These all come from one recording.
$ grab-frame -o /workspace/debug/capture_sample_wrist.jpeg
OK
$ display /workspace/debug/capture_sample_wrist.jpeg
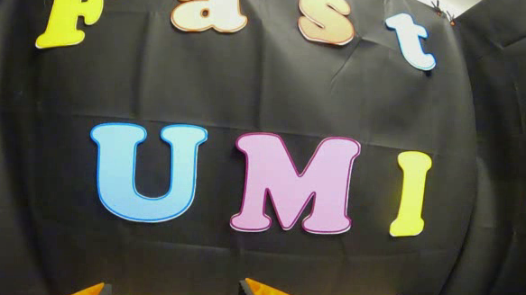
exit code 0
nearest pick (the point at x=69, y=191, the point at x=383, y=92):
the point at x=69, y=191
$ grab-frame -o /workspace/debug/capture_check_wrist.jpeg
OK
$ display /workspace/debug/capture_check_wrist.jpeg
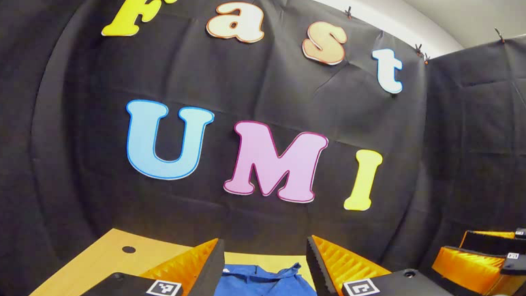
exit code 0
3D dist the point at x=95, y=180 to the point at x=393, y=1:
190.5 centimeters
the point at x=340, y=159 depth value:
89.6 centimeters
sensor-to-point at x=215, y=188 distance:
84.0 centimeters
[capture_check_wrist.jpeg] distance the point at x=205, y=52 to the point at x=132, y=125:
43.8 centimeters
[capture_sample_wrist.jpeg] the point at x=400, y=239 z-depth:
87.3 centimeters
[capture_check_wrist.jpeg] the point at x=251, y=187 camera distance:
85.5 centimeters
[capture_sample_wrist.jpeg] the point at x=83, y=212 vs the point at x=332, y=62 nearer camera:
the point at x=83, y=212
